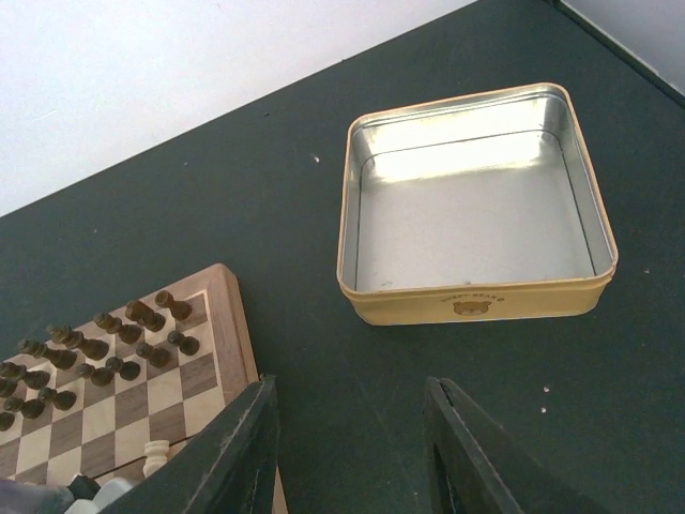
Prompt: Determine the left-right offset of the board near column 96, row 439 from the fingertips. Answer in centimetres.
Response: Maybe 19.7 centimetres left.

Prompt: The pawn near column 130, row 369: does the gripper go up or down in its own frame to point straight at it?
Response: You'd move down.

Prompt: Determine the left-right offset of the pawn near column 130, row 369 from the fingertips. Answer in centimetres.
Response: Maybe 17.8 centimetres left.

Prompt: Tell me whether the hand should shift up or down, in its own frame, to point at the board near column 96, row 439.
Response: It's down.

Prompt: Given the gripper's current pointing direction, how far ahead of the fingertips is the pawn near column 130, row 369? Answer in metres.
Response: Looks like 0.193 metres.

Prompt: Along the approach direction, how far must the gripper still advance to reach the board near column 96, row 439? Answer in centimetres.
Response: Still 15.7 centimetres.

